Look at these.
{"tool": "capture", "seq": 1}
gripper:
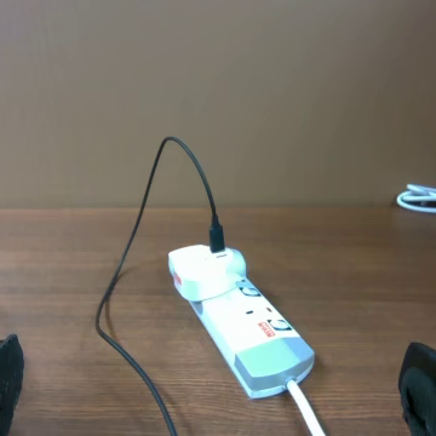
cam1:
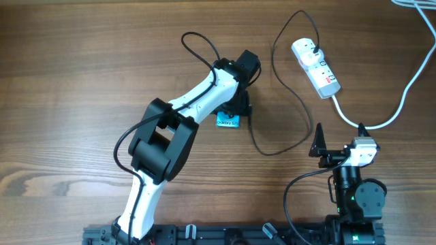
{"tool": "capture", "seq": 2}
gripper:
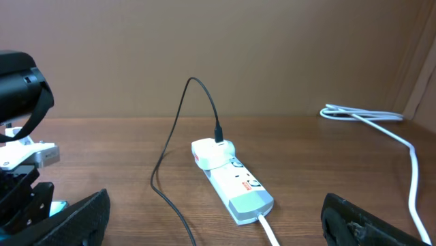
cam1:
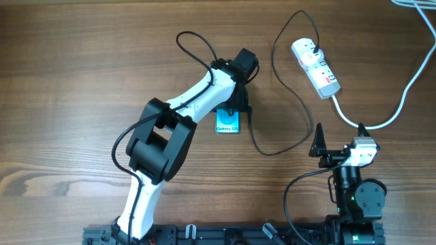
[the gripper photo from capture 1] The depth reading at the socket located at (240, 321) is 0.352 metres.
